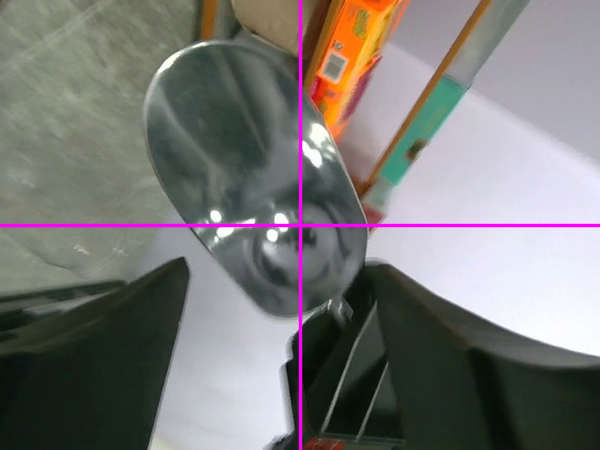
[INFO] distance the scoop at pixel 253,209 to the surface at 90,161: 39.2 cm
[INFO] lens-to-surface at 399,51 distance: 79.7 cm
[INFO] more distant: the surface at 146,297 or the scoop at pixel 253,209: the scoop at pixel 253,209
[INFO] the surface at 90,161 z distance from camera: 46.4 cm
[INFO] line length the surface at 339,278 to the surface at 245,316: 64.7 cm
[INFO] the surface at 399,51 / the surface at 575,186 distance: 43.3 cm
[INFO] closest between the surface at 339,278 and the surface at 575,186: the surface at 339,278
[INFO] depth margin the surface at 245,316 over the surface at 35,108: 43.0 cm
